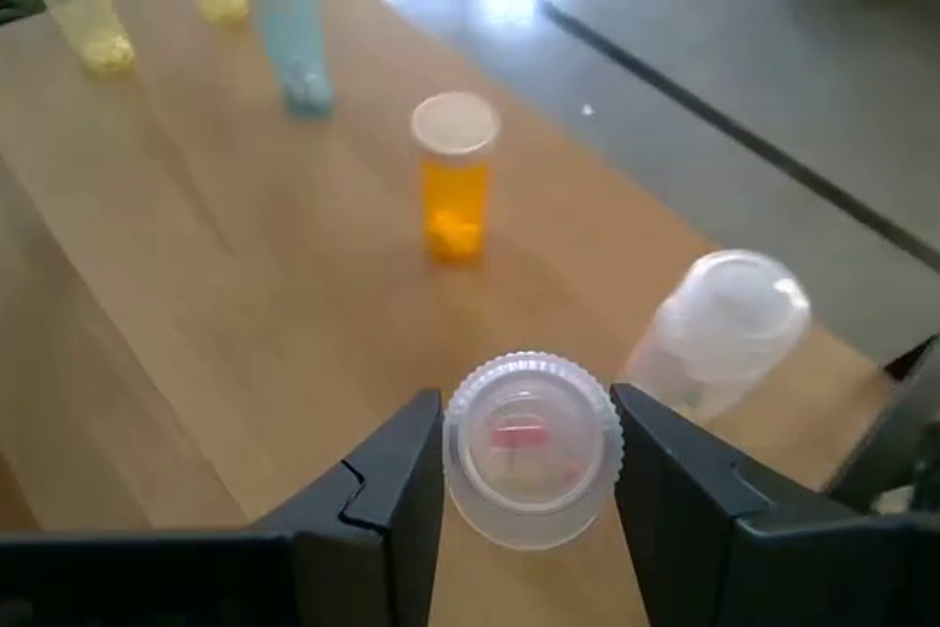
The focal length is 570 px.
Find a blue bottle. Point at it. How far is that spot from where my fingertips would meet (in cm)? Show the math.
Where the fingertips would meet: at (530, 410), depth ≈ 10.9 cm
Blue bottle: at (302, 26), depth ≈ 22.2 cm
Ahead = object depth - fingertip depth = 22.2 - 10.9 = 11.3 cm
Right of the fingertips ≈ -7.9 cm
Down from the fingertips ≈ -13.2 cm
Total distance = √(ahead² + right² + down²) = √(11.3² + (-7.9)² + (-13.2)²) = 19.1 cm
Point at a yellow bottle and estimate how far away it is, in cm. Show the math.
Location: (453, 115)
Opposite edges: (420, 176), (490, 176)
Size in the image = 490 - 420 = 70 px
Physical size ≈ 2.2 cm
Depth = focal length × physical size / size in the image = 570 × 2.2 / 70 = 17.9 cm
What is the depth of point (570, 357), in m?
0.200
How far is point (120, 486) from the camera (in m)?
0.312
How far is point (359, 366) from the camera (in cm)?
19.6
